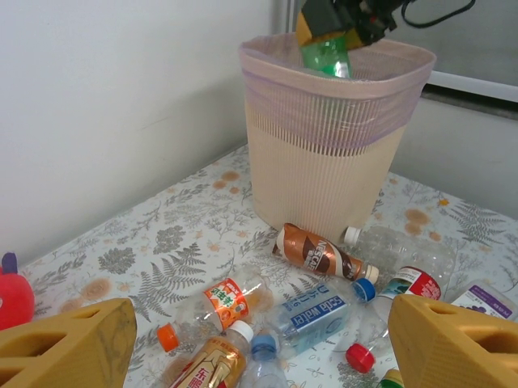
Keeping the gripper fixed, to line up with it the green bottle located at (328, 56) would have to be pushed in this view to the left.
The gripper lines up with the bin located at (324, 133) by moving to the right.
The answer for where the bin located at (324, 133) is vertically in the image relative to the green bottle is down.
